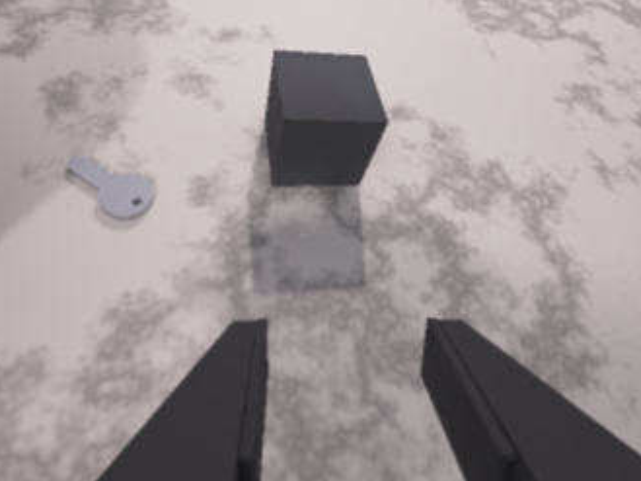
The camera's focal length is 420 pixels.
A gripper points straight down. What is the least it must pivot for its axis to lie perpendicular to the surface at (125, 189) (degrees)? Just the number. 1
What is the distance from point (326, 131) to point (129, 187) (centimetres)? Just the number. 8.3
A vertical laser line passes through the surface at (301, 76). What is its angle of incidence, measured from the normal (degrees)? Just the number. 0
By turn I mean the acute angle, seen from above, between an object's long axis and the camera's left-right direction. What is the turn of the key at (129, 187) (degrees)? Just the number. 31
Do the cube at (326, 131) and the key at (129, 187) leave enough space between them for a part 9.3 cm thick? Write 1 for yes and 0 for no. 0
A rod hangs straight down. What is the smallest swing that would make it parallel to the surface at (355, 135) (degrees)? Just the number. 0
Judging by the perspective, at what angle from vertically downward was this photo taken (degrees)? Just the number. 32
